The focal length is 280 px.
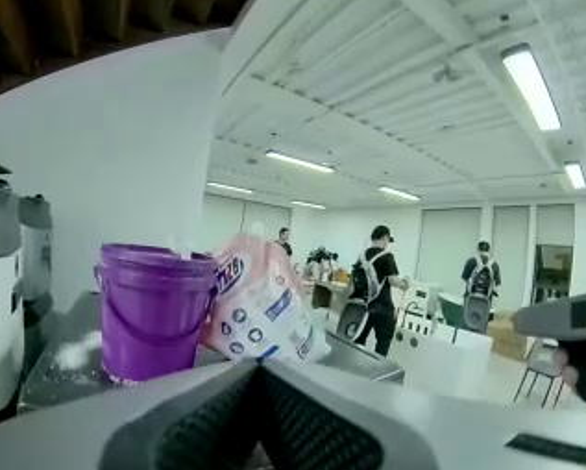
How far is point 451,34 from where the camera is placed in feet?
4.43

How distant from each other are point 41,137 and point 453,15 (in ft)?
8.10

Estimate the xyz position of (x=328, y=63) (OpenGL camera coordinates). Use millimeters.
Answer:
(332, 1448, -2139)

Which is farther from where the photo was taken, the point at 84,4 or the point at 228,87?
the point at 228,87

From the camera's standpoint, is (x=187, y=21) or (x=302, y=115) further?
(x=302, y=115)

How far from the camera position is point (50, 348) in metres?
0.30

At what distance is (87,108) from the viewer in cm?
119.8

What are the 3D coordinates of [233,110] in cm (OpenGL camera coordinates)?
(-68.9, 151.4, -310.5)

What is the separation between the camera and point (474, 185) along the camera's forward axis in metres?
4.37

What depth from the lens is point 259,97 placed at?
8.950 feet

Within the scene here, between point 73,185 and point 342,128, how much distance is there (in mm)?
2979

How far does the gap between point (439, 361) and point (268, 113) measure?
10.766 feet

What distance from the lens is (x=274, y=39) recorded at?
1589 mm

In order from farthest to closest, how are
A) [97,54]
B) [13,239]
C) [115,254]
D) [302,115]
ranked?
[302,115] → [97,54] → [13,239] → [115,254]

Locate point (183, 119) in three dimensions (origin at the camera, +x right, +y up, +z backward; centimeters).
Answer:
(-67.3, 73.1, -156.8)

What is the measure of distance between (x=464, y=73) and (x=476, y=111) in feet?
2.22

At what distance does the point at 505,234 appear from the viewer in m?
4.63

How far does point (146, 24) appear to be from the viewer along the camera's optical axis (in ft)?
4.16

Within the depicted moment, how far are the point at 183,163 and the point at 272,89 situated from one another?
1493 mm

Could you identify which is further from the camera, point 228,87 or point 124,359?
point 228,87

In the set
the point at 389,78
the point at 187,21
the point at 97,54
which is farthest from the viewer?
the point at 389,78

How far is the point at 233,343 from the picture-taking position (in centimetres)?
38.6

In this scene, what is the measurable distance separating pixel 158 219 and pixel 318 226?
475.4 centimetres
